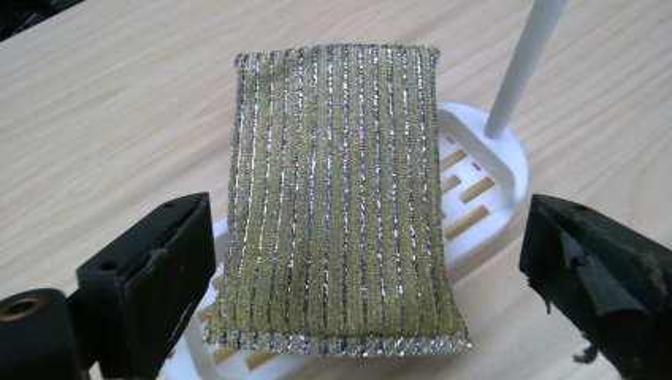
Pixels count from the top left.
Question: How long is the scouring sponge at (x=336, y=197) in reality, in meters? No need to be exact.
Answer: Around 0.12 meters

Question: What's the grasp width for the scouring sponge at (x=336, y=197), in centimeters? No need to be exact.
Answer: Around 8 centimeters

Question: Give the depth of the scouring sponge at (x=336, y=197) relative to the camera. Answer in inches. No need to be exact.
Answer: Around 5 inches

